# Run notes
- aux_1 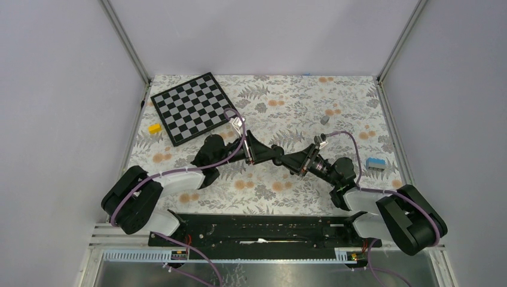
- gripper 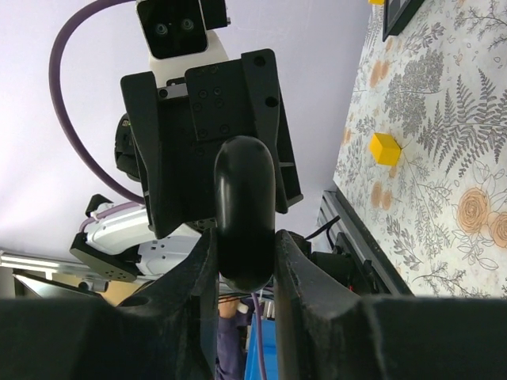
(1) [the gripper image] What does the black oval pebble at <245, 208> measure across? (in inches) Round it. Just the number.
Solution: 1
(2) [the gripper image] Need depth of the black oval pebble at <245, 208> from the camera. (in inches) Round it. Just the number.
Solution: 5
